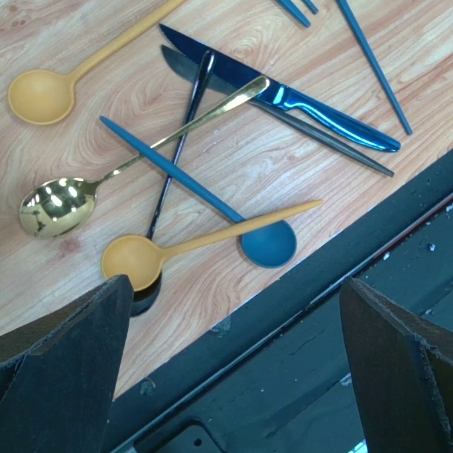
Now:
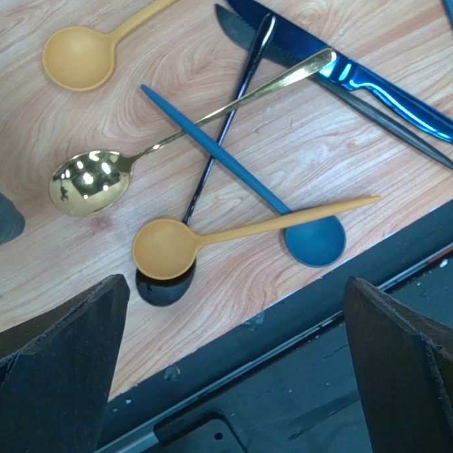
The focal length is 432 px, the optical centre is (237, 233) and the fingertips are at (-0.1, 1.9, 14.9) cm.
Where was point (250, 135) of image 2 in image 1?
[201, 155]
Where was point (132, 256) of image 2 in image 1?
[102, 273]
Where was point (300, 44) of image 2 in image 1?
[238, 74]
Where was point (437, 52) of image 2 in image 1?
[355, 74]
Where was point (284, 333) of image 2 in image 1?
[251, 337]
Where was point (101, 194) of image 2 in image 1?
[69, 216]
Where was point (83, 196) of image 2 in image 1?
[52, 219]
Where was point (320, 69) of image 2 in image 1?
[257, 94]
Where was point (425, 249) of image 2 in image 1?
[369, 246]
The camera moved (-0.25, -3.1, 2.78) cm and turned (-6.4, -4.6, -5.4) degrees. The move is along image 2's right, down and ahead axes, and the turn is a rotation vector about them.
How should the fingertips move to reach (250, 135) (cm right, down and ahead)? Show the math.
Match in image 1: (201, 155)
Lens distortion: small
With the camera's turn undone = (201, 155) rotated by (6.4, 4.6, 5.4) degrees = (245, 103)
Disparity in y = 103 - 135 = -32 px
Pixels from centre = 103 - 233 = -130 px
Depth = (focal length * move down - pixels from centre * move ahead) / disparity = (432 * (-3.1) - (-130) * 2.78) / (-32) = (-1339.2 - (-361.4)) / (-32) = -977.8 / (-32) = 30.6 cm
Right of the camera = (x - centre x) * depth / focal length = (250 - 237) * 30.6 / 432 = 0.9 cm
Down from the camera = (y - centre y) * depth / focal length = (135 - 233) * 30.6 / 432 = -6.9 cm
Offset = (right, down, depth) - fingertips = (0.9, -6.9, 30.6) - (-0.1, 1.9, 14.9) = (1.0, -8.8, 15.7) cm
Between the fingers? no
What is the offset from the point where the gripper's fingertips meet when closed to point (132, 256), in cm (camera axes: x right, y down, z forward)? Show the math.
Match in image 1: (102, 273)
Lens distortion: small
With the camera's turn undone = (102, 273) rotated by (6.4, 4.6, 5.4) degrees = (139, 213)
Disparity in y = 213 - 256 = -43 px
Pixels from centre = 213 - 233 = -20 px
Depth = (focal length * move down - pixels from centre * move ahead) / disparity = (432 * (-3.1) - (-20) * 2.78) / (-43) = (-1339.2 - (-55.6)) / (-43) = -1283.6 / (-43) = 29.9 cm
Right of the camera = (x - centre x) * depth / focal length = (132 - 237) * 29.9 / 432 = -7.3 cm
Down from the camera = (y - centre y) * depth / focal length = (256 - 233) * 29.9 / 432 = 1.6 cm
Offset = (right, down, depth) - fingertips = (-7.3, 1.6, 29.9) - (-0.1, 1.9, 14.9) = (-7.2, -0.3, 15.0) cm
Between the fingers? no
